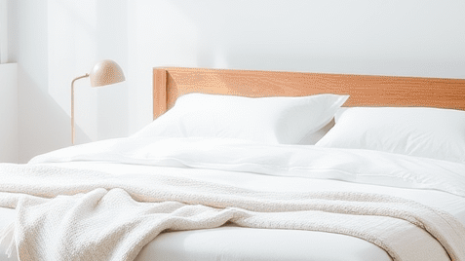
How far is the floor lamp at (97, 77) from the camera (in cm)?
509.8
